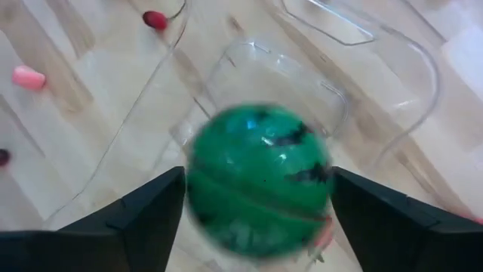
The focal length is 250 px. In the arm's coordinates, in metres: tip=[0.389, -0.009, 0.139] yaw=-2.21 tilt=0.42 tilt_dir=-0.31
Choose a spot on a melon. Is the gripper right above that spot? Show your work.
Melon: pixel (259, 180)
Where the gripper would land: (264, 176)
Error right in the picture ≈ -0.001 m
Error up in the picture ≈ 0.002 m
Picture right, in the arm's axes = (cos(yaw), sin(yaw)) = (cos(-2.21), sin(-2.21)) = (-0.597, -0.803)
Picture up, in the arm's axes = (-sin(yaw), cos(yaw)) = (0.803, -0.597)
Move = error right * picture right + error up * picture up = -0.001 * (-0.597, -0.803) + 0.002 * (0.803, -0.597) = (0.002, 0.000) m
Goal = tip + move = (0.389, -0.009) + (0.002, 0.000) = (0.391, -0.009) m
Length of the move = sqrt(0.002^2 + 0.000^2) = 0.002 m
Lined up (within 0.02 m)? 0.002 < 0.02, so yes
